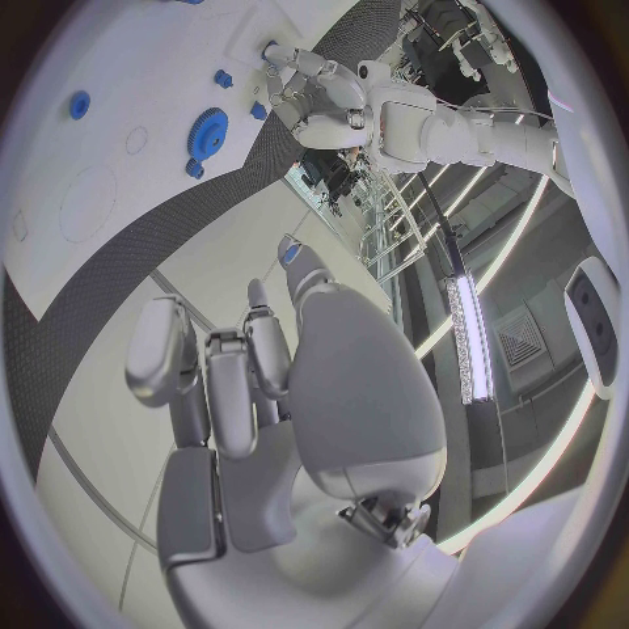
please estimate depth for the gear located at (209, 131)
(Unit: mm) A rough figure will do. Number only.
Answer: 155
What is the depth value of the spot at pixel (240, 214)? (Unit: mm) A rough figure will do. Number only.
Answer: 901
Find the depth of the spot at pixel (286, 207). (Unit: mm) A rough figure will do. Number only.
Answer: 1143
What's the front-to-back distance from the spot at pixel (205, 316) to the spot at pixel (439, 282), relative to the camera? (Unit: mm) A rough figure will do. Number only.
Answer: 1581
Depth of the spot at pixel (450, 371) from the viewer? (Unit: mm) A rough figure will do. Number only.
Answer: 1777
